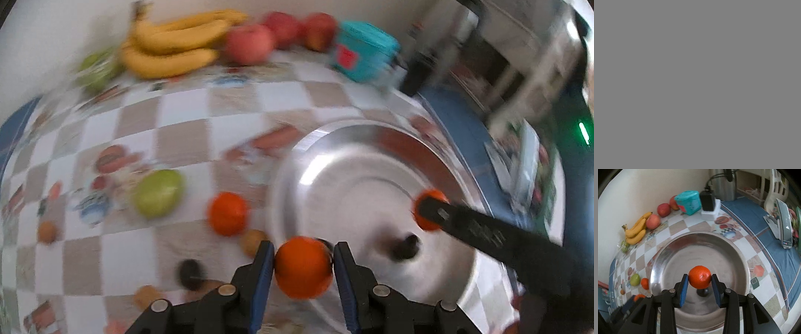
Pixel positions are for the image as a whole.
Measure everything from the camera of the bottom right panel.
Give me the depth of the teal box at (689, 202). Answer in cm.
22.9 centimetres
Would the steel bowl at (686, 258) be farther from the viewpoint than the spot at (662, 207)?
No
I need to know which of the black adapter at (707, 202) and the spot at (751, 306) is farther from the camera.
The black adapter at (707, 202)
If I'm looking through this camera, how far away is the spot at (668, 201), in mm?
333 millimetres
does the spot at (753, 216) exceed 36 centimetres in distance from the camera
No
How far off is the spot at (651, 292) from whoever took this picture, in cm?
15.8 centimetres
